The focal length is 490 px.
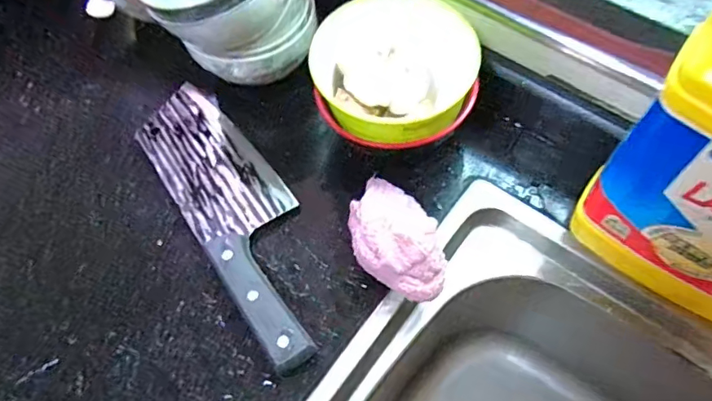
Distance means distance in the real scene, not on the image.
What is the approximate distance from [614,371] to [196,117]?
0.482m

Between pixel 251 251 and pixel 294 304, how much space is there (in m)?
0.054

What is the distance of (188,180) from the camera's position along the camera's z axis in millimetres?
423

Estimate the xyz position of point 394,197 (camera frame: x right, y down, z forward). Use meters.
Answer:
(0.029, -0.002, 0.358)

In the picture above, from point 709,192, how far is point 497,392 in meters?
0.334

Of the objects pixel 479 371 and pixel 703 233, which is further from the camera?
pixel 479 371

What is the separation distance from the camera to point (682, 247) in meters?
0.286

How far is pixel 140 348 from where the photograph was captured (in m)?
0.374

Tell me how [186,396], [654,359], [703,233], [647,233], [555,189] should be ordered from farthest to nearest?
[654,359], [555,189], [186,396], [647,233], [703,233]

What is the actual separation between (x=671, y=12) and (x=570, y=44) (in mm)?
70

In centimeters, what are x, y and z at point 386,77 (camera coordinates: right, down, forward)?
(2.5, -9.5, 38.7)

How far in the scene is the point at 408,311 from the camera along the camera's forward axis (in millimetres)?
362

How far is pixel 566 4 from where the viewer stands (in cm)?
34.5

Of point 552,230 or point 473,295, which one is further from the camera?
point 473,295

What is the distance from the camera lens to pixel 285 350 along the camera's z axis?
332mm

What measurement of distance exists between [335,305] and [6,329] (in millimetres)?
318

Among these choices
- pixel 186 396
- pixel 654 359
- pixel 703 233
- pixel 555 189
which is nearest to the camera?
pixel 703 233

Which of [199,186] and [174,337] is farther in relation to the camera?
[199,186]

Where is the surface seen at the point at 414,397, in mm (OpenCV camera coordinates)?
(63, 209, 503)

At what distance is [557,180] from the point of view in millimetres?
392

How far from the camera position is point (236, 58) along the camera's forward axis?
403 millimetres

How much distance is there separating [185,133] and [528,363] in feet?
1.355

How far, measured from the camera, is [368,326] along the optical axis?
0.353 m
